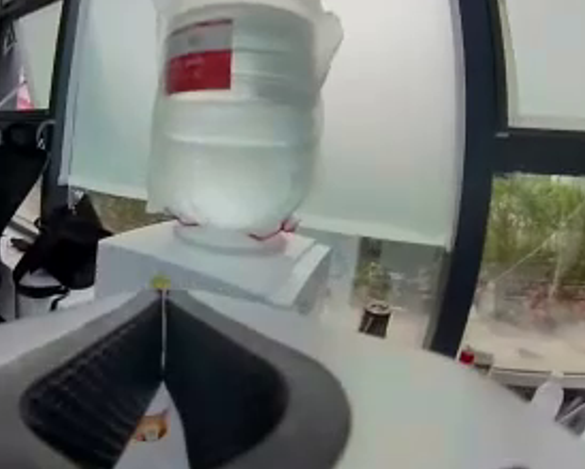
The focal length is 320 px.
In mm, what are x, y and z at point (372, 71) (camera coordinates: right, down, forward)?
(255, -445, 887)

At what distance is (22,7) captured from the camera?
116.0 cm

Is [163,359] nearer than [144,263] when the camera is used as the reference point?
Yes

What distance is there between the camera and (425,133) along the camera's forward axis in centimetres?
89.5

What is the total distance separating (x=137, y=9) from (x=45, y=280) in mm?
1219

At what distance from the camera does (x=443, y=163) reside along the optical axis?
89.8 centimetres

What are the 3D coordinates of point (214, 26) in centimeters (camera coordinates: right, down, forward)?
(-8.5, -26.0, 34.6)

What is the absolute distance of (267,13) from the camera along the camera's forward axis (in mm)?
346

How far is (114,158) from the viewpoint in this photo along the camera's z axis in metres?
1.199

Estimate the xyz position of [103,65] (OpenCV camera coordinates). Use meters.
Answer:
(-0.813, -0.730, 1.121)

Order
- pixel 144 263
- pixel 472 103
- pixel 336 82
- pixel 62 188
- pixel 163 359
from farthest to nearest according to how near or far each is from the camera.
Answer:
pixel 62 188
pixel 336 82
pixel 472 103
pixel 144 263
pixel 163 359

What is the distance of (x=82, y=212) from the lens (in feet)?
3.806

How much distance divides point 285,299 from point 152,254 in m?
0.174

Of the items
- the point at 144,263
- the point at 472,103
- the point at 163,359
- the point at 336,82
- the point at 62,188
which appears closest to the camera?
the point at 163,359

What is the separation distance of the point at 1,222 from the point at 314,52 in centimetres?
127.6

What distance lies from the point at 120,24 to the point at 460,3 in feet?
4.235

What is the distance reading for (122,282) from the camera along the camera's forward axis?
416mm

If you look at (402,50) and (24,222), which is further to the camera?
(24,222)

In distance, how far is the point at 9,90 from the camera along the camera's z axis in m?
1.378

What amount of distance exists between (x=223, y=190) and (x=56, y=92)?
136.2 centimetres

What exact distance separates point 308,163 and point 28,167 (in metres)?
1.202

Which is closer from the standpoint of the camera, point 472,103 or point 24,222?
point 472,103

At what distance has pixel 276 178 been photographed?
0.422m
